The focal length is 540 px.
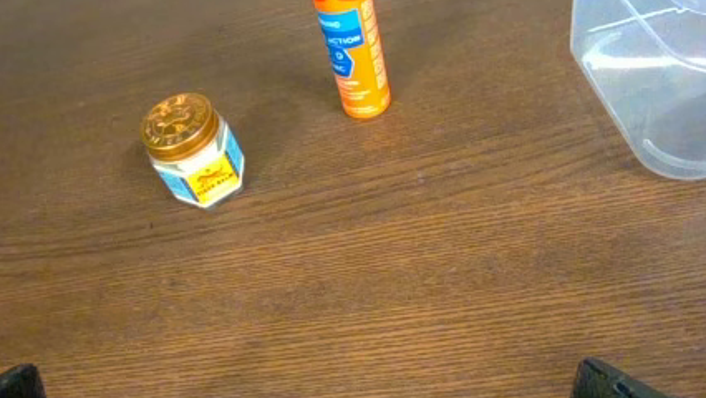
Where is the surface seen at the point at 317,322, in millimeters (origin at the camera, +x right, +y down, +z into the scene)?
(-16, 54, 235)

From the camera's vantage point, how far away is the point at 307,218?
272 millimetres

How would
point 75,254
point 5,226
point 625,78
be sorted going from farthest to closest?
point 5,226, point 75,254, point 625,78

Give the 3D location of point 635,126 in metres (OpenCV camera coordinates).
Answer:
(0.127, -0.032, 0.252)

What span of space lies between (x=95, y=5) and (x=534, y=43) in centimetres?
38.3

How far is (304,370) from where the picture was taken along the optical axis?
0.22 meters

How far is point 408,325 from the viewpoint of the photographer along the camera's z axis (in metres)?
0.23

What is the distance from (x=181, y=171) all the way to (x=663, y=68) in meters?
0.21

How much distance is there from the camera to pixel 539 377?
8.03 inches

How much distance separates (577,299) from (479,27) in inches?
7.40

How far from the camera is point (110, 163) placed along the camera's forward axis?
332mm

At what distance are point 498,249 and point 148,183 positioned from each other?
201mm

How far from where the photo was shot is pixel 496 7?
1.137ft

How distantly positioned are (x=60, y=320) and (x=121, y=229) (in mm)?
58

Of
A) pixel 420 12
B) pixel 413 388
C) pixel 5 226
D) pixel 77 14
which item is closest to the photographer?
pixel 413 388

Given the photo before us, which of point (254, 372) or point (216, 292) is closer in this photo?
point (254, 372)

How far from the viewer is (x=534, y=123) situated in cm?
28.1

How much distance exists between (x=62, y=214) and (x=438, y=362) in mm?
236

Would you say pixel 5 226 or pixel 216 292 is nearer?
pixel 216 292

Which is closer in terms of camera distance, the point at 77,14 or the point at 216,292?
the point at 216,292

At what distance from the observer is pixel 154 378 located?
0.23 metres

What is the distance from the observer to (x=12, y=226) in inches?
12.35

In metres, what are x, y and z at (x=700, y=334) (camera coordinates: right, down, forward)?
(0.126, 0.049, 0.203)
